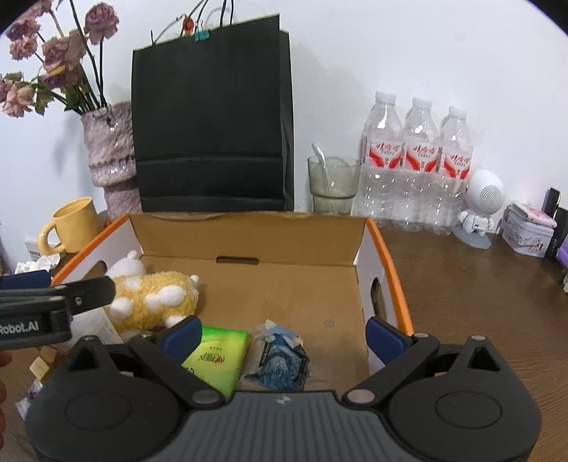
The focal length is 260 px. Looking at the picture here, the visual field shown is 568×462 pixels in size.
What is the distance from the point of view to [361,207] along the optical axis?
16.71 inches

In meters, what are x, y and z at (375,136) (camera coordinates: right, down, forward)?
(0.137, -0.182, 0.356)

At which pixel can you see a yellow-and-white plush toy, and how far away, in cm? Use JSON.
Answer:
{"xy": [156, 298], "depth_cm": 22.4}

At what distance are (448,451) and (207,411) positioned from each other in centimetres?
5.2

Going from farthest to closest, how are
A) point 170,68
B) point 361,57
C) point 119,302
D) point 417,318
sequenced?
1. point 361,57
2. point 170,68
3. point 417,318
4. point 119,302

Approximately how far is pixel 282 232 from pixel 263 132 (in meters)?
0.136

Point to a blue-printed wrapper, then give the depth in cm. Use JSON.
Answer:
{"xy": [280, 359], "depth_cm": 19.4}

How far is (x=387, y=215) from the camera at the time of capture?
42.8cm

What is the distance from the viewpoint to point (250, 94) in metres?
0.297

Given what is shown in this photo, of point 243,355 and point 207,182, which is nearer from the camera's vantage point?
point 243,355

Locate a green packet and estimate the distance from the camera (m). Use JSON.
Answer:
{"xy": [218, 355], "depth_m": 0.202}

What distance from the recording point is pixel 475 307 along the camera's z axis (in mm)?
266

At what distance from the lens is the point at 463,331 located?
238 mm

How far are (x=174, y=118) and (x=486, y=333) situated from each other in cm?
50.7

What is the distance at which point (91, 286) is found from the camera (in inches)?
5.05

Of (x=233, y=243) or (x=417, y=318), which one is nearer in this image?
(x=417, y=318)

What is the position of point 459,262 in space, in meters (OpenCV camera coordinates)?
(0.272, 0.010, 0.349)

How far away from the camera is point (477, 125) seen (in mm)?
339

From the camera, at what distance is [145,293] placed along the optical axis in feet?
0.732

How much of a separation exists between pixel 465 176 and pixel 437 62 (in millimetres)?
207

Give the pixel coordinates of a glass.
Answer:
(332, 185)
